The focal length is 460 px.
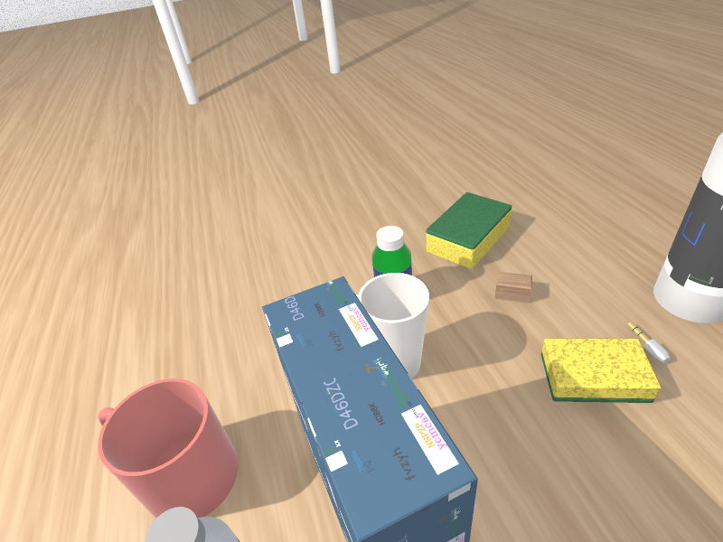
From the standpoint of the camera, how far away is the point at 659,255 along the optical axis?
1.921 feet

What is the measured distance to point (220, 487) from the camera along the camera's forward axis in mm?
398

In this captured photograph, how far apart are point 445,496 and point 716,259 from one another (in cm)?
40.8

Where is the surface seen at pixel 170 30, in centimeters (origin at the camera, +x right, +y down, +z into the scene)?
(-43.8, -55.2, 106.4)

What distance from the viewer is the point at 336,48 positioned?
47.52 inches

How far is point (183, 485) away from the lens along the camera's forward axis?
0.362 metres

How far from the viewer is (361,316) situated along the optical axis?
291 millimetres

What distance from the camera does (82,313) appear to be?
0.613 metres

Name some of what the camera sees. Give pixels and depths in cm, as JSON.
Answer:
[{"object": "sponge", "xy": [599, 370], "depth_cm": 43.8}, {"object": "mug", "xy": [161, 437], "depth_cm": 43.5}, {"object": "block", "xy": [513, 286], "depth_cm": 53.6}]

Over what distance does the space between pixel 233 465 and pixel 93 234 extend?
1.723ft

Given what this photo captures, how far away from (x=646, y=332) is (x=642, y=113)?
58.1 centimetres

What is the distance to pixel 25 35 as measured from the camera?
6.743ft

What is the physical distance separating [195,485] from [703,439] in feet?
1.421

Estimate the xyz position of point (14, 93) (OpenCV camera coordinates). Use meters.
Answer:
(-1.052, -0.538, 1.405)

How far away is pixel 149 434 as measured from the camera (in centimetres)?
42.2

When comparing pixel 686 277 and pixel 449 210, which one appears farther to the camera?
pixel 449 210

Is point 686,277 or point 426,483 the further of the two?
point 686,277

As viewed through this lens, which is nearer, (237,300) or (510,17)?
(237,300)
